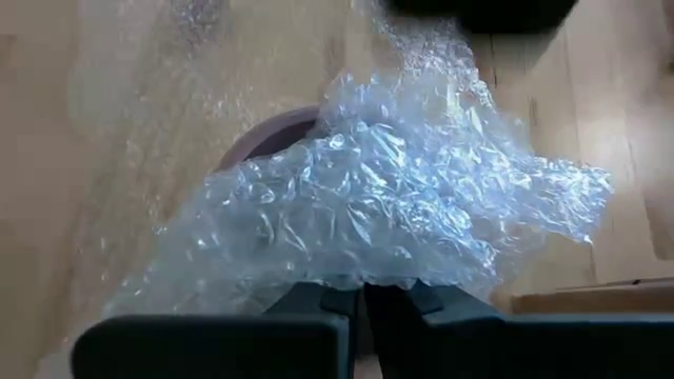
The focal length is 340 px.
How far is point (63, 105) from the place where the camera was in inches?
6.46

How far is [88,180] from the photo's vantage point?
15.4 cm

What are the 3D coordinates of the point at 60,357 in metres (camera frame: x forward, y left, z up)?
(0.133, 0.109, -0.066)

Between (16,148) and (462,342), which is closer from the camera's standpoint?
(462,342)

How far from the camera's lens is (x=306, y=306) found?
0.197 ft

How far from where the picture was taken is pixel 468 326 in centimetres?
4.1

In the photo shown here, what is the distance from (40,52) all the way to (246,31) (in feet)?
0.340

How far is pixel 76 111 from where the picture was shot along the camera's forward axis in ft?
0.538

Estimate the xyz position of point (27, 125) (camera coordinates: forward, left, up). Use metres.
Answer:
(0.159, 0.145, 0.031)

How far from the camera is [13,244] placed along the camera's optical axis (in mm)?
142

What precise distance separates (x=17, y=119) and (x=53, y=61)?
0.114 feet

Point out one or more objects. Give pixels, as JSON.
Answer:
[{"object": "wrap", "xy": [391, 211]}]

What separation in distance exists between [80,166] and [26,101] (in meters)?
0.045

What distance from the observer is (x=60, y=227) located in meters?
0.147

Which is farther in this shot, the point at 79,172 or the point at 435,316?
the point at 79,172

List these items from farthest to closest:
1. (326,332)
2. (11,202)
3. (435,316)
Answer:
(11,202), (435,316), (326,332)

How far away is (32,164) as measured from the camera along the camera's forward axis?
153mm
